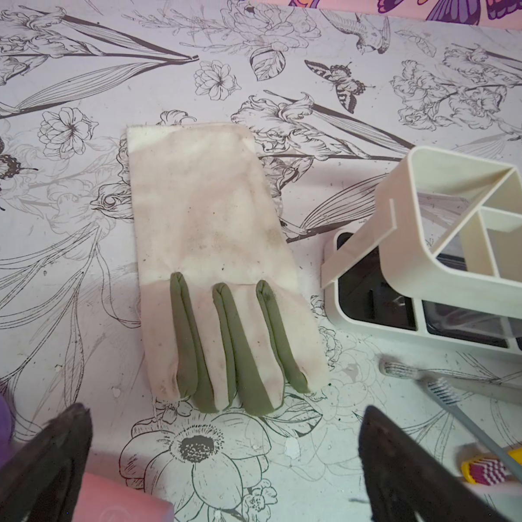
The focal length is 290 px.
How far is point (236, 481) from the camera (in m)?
0.192
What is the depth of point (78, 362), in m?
0.209
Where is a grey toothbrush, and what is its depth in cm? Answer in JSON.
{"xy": [473, 424], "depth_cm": 22.3}
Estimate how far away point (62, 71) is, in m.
0.323
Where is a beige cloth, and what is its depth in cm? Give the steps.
Location: (211, 225)
Opposite edges: (217, 123), (238, 396)
Apparent size = sqrt((238 - 217)^2 + (396 - 123)^2) = 274 px
Real size: about 24.0 cm
Depth = focal length * real size / apparent size = 290 * 24.0 / 274 = 25.4 cm
